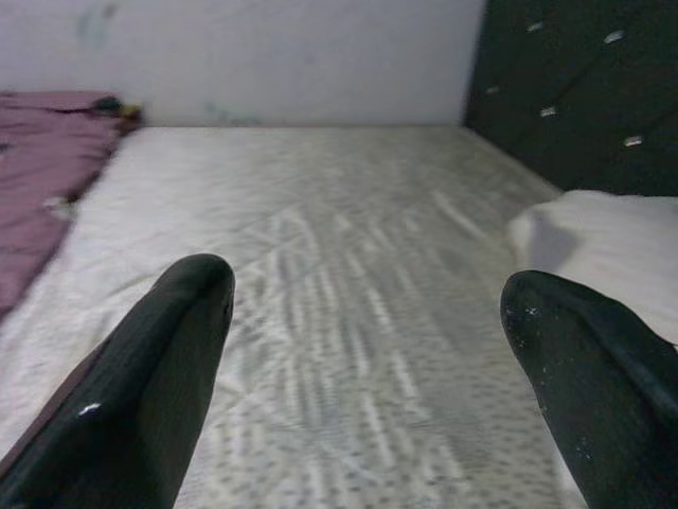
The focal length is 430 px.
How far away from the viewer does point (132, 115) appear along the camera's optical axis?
4.061ft

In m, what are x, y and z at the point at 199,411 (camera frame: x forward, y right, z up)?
(0.085, -0.028, -0.031)

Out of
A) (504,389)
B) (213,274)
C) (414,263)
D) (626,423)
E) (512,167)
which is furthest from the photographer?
(512,167)

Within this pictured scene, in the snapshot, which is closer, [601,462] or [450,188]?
[601,462]

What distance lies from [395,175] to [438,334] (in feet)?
1.839

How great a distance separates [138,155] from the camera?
1090mm

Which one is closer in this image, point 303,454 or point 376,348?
point 303,454

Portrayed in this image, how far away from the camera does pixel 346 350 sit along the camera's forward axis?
0.562 meters

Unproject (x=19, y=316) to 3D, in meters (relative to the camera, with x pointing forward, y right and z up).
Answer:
(0.584, -0.434, -0.085)

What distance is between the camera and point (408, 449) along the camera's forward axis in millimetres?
448

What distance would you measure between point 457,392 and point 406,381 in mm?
61

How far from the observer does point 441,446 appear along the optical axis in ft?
1.483

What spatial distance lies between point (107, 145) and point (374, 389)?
36.96 inches

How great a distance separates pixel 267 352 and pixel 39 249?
0.438 m

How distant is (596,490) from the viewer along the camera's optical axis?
2.84 inches

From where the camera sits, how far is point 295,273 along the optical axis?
70.5 cm

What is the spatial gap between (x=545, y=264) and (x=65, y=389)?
64.7cm

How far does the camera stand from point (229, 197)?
0.918m

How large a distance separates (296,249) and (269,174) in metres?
0.338

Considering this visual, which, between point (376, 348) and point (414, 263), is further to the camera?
point (414, 263)

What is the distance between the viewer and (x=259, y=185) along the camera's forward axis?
98.2 cm

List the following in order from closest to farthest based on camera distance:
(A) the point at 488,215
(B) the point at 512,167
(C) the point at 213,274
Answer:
1. (C) the point at 213,274
2. (A) the point at 488,215
3. (B) the point at 512,167

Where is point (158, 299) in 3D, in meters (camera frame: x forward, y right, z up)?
(0.078, -0.033, -0.008)
